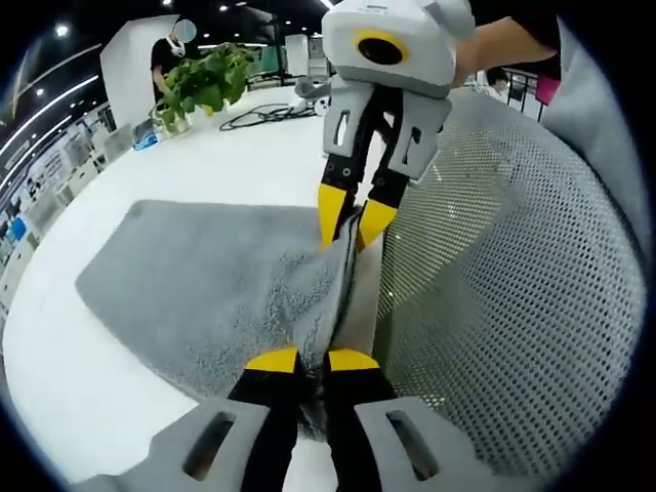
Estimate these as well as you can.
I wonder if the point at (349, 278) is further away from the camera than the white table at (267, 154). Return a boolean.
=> false
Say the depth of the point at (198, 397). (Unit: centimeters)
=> That's 10 cm.
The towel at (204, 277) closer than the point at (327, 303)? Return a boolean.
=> false
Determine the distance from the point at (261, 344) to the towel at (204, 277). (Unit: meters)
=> roughly 0.08 m
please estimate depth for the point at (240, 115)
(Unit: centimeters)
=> It's about 65 cm away.
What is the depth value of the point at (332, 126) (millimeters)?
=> Estimated at 135 mm.
